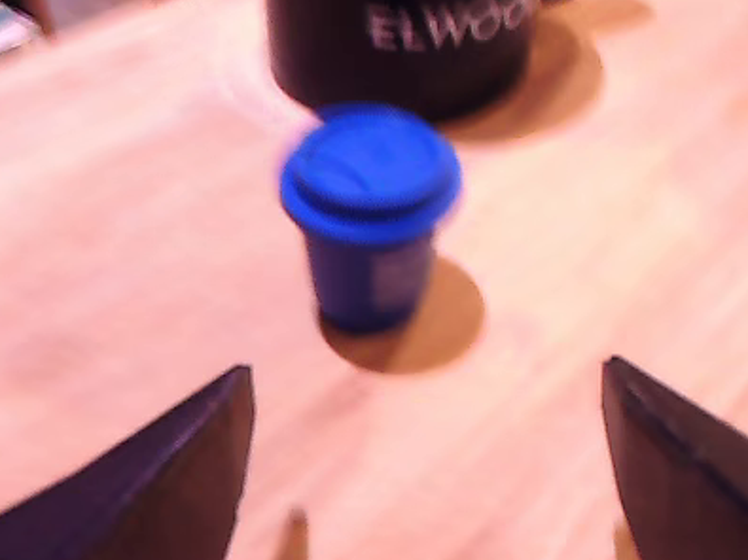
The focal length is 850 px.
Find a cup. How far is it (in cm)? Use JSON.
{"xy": [370, 182], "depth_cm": 15.9}
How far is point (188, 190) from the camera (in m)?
0.218
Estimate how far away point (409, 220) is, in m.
0.158
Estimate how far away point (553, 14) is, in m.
0.284
